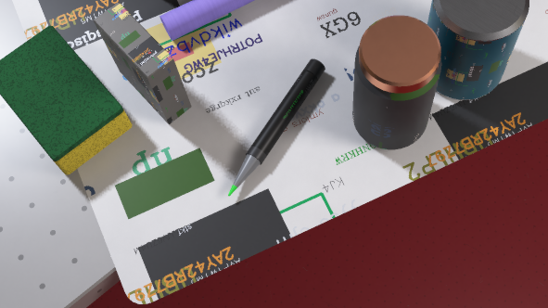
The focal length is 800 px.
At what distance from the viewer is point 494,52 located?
0.624 m

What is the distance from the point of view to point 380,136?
0.663m

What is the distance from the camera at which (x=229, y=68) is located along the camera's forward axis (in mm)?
732

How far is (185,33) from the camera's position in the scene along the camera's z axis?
0.739 metres

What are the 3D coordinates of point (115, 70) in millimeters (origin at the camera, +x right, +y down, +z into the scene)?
(-145, -77, 739)

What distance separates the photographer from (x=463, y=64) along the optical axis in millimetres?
642

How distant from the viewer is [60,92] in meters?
0.690

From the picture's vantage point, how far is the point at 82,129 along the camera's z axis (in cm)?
67.5

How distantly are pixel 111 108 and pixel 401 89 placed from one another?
24.9 cm

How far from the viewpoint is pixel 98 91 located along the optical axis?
27.07 inches

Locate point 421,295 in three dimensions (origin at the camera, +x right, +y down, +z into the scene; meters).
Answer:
(0.245, 0.235, 1.331)

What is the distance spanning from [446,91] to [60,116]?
329 mm

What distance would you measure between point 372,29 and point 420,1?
167 mm

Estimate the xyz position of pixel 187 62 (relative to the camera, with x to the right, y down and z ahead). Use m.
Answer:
(-0.079, -0.083, 0.737)

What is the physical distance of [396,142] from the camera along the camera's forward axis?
0.669m
